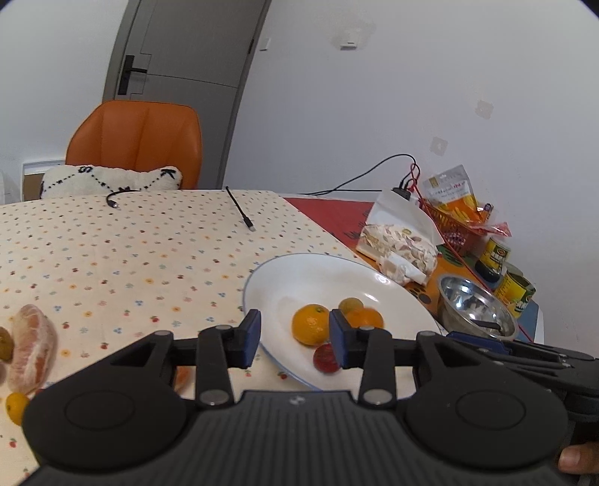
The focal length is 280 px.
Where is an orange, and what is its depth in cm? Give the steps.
Position in the image: (310, 321)
Edges: (309, 345), (310, 304)
Span in the image = √((310 − 309)² + (345 − 304)²) = 41 px
Physical span ≈ 3.7 cm
Distance from the camera = focal length × physical span ÷ span in the image = 280 × 3.7 ÷ 41 = 25.3 cm
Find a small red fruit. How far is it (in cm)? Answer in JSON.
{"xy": [323, 360], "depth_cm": 21.6}
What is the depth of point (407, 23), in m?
0.737
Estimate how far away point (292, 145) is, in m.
1.307
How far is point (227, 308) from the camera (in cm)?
27.2
